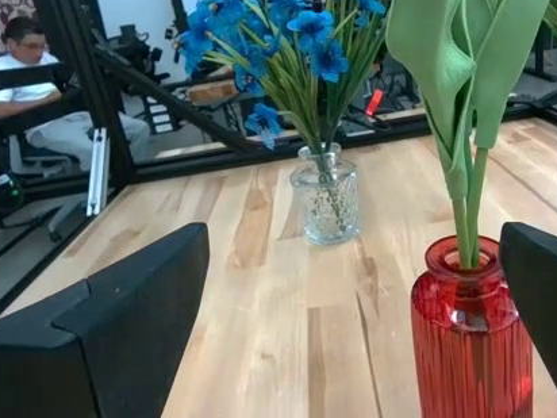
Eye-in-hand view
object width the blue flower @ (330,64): 28 mm
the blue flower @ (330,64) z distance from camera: 346 mm
